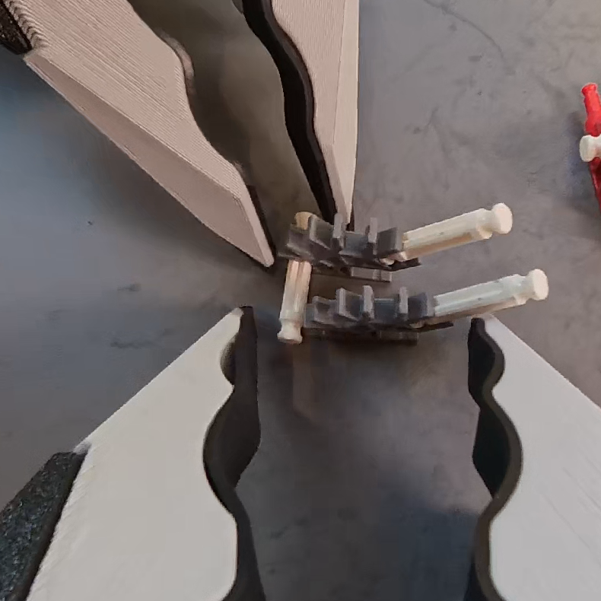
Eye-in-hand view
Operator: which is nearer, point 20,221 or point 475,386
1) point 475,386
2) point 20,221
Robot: 1) point 475,386
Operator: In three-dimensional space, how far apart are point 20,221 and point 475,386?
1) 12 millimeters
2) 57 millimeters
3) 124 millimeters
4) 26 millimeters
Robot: 3) 124 millimeters
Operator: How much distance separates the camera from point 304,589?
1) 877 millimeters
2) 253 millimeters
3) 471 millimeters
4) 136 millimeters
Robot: 4) 136 millimeters
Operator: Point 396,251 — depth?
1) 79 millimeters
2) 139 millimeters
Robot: 2) 139 millimeters
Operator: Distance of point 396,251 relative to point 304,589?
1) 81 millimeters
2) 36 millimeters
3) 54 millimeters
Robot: 1) 81 millimeters
